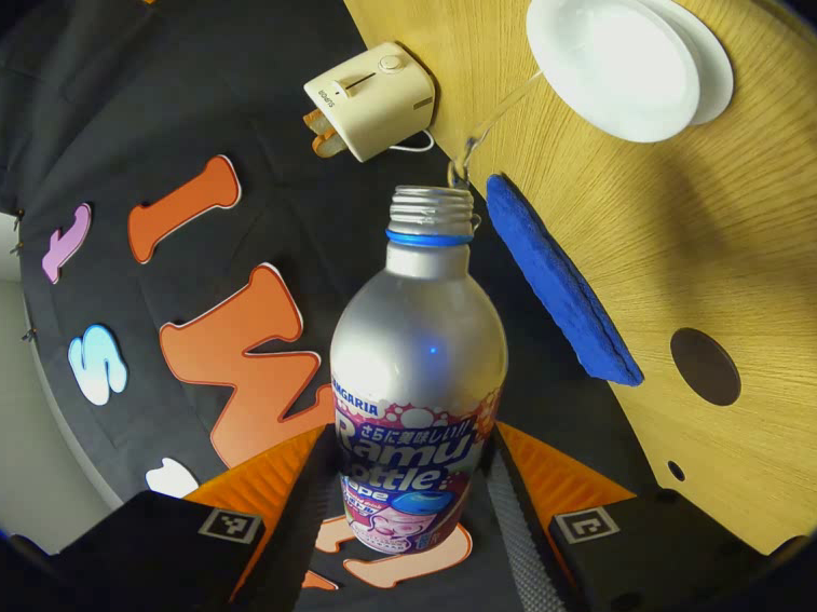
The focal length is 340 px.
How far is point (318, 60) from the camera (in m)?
0.508
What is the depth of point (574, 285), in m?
0.390
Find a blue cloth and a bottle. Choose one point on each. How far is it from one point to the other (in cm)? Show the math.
Blue cloth: pixel (555, 277), depth ≈ 41.0 cm
Bottle: pixel (420, 353), depth ≈ 8.9 cm
Gap in the image plane ≈ 19.1 cm
Depth gap = 41.0 - 8.9 = 32.1 cm
Total distance = √(gap in the image plane² + depth gap²) = √(19.1² + 32.1²) = 37.4 cm
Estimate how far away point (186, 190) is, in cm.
55.8
